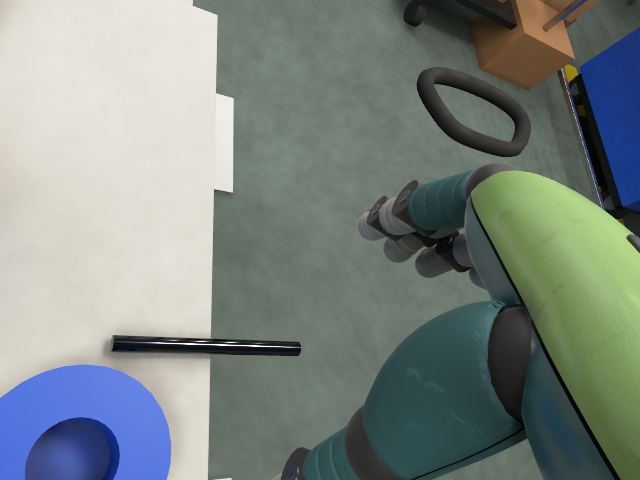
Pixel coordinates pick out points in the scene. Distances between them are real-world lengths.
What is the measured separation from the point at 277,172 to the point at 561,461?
5.927 ft

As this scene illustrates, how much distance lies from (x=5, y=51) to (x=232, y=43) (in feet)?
4.74

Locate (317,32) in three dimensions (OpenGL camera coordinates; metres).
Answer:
(-0.011, 0.954, -2.240)

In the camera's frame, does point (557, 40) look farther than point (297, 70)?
Yes

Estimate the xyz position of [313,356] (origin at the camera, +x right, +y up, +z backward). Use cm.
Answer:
(-2.2, -39.6, -165.7)

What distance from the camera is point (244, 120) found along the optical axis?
6.073 feet

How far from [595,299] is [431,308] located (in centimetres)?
199.3

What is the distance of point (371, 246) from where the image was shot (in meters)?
1.96

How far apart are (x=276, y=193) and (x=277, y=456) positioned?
2.934 feet

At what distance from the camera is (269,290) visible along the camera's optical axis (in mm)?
1657

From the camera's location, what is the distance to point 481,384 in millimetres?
92

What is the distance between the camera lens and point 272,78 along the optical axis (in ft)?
6.56

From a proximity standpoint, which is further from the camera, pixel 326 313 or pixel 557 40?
pixel 557 40

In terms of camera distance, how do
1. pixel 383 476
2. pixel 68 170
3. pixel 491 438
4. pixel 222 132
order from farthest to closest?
pixel 222 132 > pixel 68 170 > pixel 383 476 > pixel 491 438

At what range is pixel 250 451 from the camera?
1.44 m

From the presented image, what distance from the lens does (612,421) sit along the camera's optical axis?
69 millimetres

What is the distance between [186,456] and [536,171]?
8.923 ft

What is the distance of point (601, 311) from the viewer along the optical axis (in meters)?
0.08

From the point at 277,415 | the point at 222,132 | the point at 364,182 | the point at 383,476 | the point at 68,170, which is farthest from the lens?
the point at 364,182

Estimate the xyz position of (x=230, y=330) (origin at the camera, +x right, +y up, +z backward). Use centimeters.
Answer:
(-28.2, -28.6, -153.8)

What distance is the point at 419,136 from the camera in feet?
7.75

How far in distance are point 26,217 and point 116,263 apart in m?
0.11
